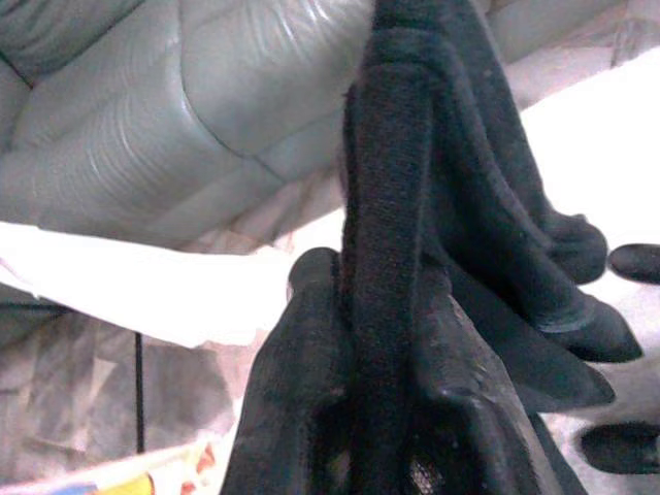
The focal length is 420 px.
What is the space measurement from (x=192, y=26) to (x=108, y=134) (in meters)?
0.28

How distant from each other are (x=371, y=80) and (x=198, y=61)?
80.7 centimetres

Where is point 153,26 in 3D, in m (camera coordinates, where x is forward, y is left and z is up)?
(0.924, 0.400, 0.494)

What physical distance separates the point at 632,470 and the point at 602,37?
82.7cm

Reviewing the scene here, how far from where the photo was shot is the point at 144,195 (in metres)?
0.86

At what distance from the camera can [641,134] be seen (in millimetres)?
775

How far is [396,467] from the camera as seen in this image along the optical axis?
63mm

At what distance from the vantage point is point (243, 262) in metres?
0.78

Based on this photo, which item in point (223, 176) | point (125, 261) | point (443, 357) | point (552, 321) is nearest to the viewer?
point (443, 357)

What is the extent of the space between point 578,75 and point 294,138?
613mm

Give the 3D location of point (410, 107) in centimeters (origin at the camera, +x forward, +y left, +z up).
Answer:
(6.4, -1.2, 2.1)

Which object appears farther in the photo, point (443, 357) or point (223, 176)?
point (223, 176)

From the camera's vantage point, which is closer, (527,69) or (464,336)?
(464,336)

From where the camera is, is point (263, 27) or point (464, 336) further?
point (263, 27)

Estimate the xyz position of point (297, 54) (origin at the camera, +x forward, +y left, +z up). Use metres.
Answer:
(0.702, 0.059, 0.327)

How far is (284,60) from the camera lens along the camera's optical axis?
27.86 inches

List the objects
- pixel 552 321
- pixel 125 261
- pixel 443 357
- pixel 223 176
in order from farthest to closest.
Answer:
pixel 223 176
pixel 125 261
pixel 552 321
pixel 443 357

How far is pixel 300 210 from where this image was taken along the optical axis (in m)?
1.08

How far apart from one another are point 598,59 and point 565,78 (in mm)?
68

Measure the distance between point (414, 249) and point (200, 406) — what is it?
3.714 ft

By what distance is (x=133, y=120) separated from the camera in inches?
31.48

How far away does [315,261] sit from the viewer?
82 mm

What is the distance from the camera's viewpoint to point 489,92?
0.09m
